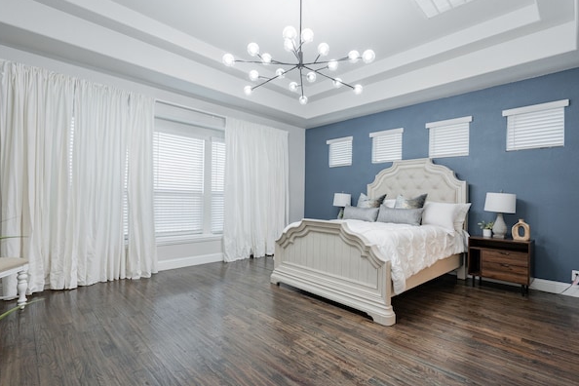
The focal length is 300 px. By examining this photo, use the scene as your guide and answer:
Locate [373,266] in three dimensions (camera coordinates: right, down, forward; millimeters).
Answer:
(774, 674, 2738)

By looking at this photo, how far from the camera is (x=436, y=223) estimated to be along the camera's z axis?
3.89 meters

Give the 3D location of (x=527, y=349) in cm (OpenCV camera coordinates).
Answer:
(173, 114, 213)

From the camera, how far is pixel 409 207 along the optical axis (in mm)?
4083

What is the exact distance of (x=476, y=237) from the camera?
12.1 ft

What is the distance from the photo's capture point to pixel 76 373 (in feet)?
6.16

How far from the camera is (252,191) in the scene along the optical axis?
545 cm

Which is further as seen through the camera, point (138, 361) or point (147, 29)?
point (147, 29)

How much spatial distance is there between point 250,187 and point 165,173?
1.42 meters

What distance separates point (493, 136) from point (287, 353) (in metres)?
3.76

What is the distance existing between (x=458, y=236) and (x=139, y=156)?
14.2ft

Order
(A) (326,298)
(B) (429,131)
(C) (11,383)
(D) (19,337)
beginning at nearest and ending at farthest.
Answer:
(C) (11,383)
(D) (19,337)
(A) (326,298)
(B) (429,131)

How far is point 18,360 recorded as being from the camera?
2.03m

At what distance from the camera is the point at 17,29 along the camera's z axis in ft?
9.79

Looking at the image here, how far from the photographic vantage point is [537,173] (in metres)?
3.58

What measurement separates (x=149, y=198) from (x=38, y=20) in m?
2.16

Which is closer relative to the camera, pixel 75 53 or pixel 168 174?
pixel 75 53

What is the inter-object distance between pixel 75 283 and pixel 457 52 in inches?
207

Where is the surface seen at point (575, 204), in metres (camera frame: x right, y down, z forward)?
(3.24, 0.13, 3.33)

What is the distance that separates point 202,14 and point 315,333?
3.40 m

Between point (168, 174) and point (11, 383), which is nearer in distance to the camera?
point (11, 383)

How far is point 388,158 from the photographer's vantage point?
16.6 ft

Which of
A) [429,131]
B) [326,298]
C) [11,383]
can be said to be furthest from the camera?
[429,131]
